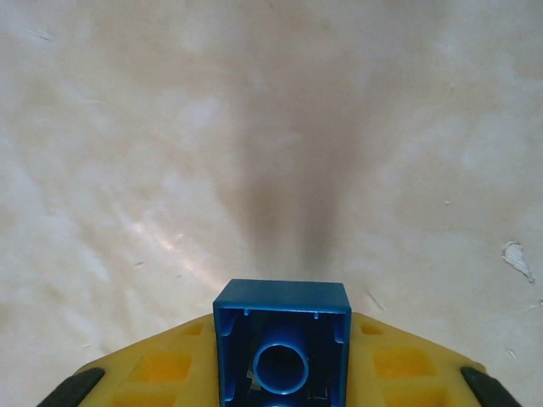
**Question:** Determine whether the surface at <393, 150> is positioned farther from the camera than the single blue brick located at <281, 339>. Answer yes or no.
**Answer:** yes

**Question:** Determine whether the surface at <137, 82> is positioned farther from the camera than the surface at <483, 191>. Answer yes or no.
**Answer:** yes

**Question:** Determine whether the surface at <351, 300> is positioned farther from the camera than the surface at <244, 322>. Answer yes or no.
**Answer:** yes

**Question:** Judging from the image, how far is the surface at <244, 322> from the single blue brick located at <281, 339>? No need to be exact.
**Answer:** A straight line from the surface at <244, 322> to the single blue brick located at <281, 339> would be 12 mm long.

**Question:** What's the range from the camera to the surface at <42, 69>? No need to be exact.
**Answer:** The distance from the camera to the surface at <42, 69> is 127 mm.

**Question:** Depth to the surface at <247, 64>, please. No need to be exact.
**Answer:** The depth at the surface at <247, 64> is 110 mm.

